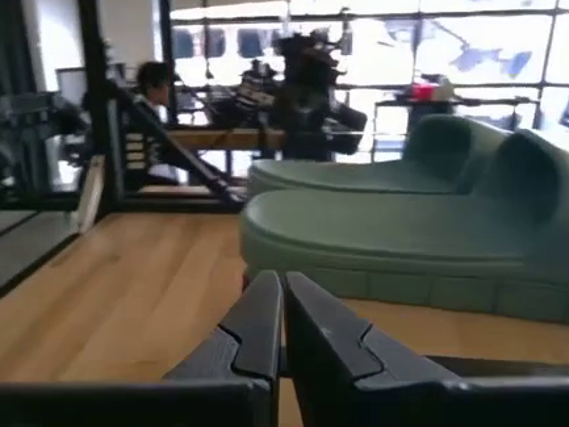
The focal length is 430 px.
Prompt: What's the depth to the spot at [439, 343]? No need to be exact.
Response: About 0.17 meters.

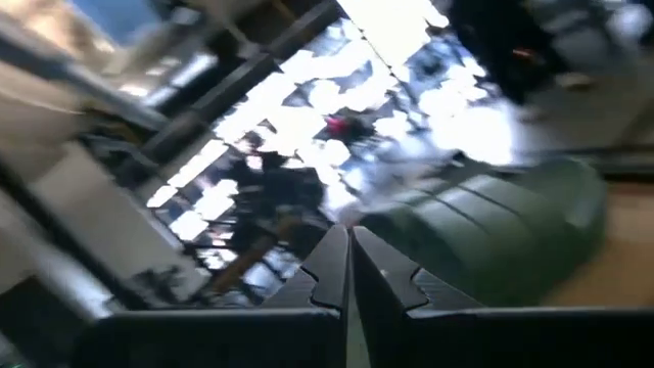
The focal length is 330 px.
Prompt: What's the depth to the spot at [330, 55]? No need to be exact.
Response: About 3.92 meters.

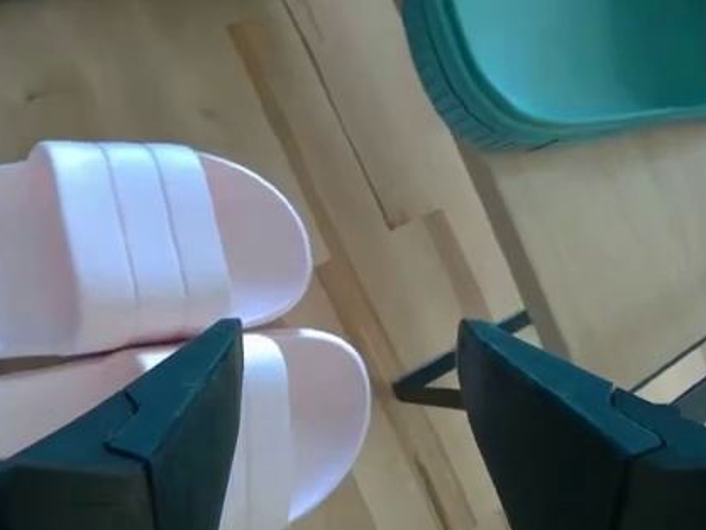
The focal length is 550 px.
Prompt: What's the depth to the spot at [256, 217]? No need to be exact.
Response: About 0.29 meters.

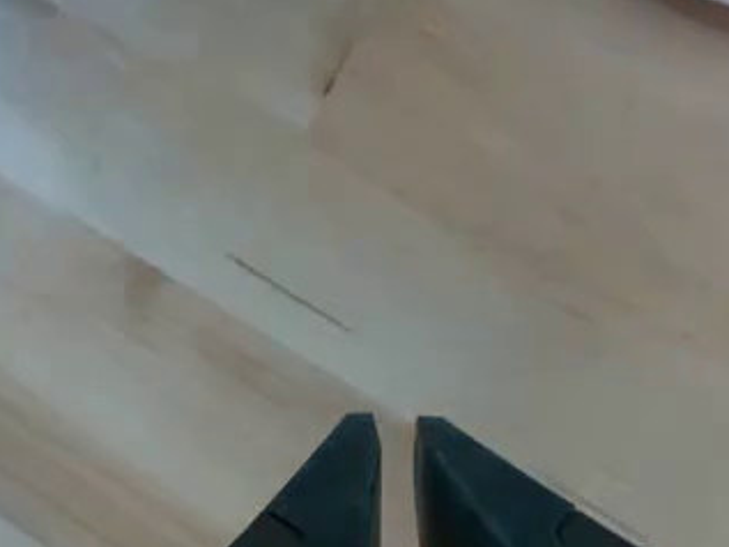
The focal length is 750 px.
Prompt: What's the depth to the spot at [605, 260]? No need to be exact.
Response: About 0.17 meters.

